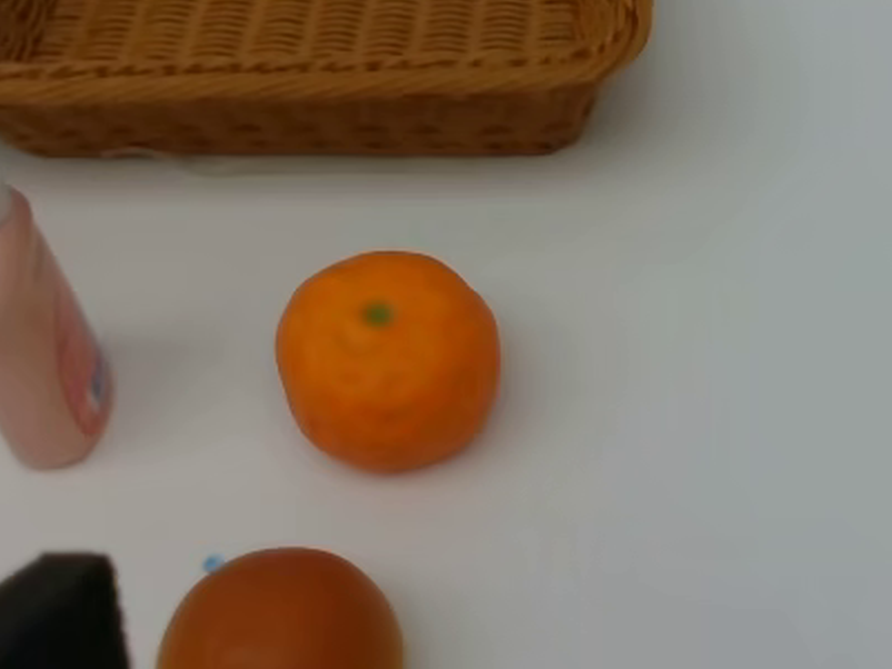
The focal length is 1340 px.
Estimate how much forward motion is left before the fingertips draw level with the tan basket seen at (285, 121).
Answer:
0.394 metres
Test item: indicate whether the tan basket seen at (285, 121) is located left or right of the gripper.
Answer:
left
